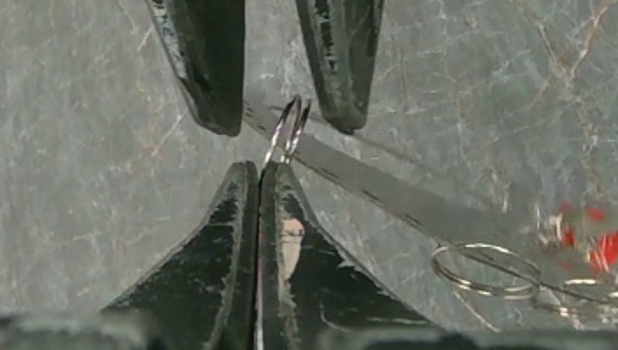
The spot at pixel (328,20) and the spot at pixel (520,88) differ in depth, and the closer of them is the spot at pixel (328,20).
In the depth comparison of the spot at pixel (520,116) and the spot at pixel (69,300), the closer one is the spot at pixel (520,116).
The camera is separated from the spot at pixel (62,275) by 589 millimetres.
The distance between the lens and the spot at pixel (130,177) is 564 millimetres.
